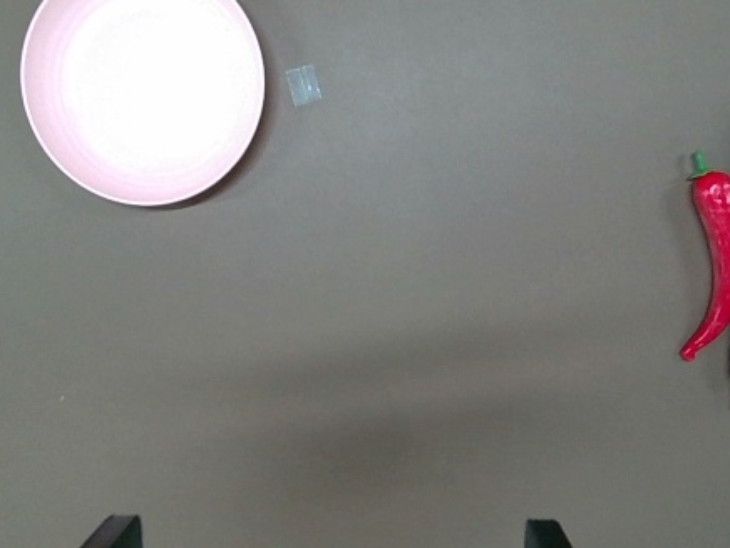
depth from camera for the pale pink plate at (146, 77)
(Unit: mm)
541 millimeters
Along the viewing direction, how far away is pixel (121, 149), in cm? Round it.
55 centimeters
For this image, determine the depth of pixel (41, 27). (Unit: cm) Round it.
53 centimeters
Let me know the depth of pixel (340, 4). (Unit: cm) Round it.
54 centimeters
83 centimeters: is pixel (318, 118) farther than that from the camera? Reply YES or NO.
NO
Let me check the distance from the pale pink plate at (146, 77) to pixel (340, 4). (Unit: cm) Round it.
17 centimeters
